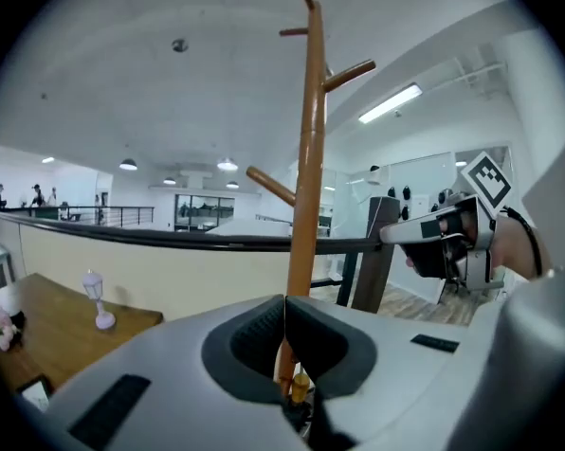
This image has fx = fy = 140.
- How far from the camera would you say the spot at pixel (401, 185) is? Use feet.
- 7.3 feet
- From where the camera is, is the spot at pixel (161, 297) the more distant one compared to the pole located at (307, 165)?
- Yes
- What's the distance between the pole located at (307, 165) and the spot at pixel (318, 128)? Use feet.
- 0.2 feet
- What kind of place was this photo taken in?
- Indoors, in a large open room
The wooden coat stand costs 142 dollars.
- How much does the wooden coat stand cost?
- 142 dollars
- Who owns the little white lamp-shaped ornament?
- The photo can't tell me that
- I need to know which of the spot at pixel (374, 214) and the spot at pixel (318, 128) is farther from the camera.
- The spot at pixel (374, 214)
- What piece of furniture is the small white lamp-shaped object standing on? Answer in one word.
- Table
